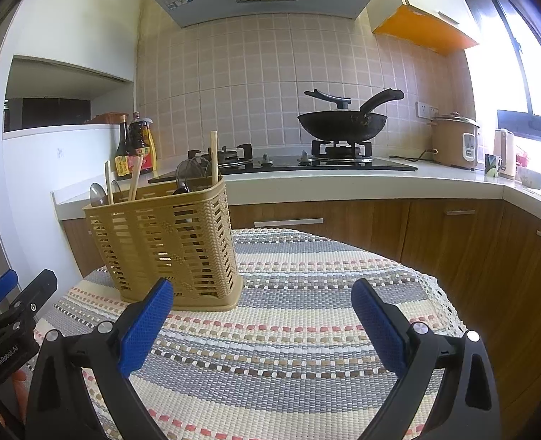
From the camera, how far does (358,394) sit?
130 mm

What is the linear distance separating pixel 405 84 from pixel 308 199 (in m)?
1.01

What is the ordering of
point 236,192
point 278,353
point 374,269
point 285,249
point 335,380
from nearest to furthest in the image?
point 335,380
point 278,353
point 374,269
point 285,249
point 236,192

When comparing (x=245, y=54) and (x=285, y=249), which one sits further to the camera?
(x=245, y=54)

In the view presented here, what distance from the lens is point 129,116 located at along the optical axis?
0.86 m

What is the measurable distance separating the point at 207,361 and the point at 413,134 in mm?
1254

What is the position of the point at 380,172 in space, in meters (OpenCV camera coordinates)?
(0.255, -0.109, 0.454)

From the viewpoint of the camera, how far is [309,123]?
2.156 ft

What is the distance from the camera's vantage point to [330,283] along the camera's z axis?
0.28 m

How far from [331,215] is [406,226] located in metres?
0.21

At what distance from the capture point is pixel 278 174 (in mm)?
457

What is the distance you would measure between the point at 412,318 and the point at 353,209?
0.29m

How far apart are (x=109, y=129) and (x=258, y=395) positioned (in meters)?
1.03

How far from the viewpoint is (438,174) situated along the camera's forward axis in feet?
1.52

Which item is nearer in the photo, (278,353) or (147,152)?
(278,353)

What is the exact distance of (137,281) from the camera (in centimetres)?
23.8

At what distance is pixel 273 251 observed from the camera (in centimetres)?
36.6

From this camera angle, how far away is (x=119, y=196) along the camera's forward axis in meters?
0.26

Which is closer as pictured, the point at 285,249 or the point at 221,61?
the point at 285,249

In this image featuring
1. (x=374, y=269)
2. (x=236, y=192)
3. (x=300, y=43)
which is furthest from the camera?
(x=300, y=43)

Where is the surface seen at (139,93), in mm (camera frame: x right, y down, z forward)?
(-670, -657, 855)

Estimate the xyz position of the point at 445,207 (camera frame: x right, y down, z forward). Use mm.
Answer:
(466, -33, 448)

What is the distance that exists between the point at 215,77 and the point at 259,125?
323 mm
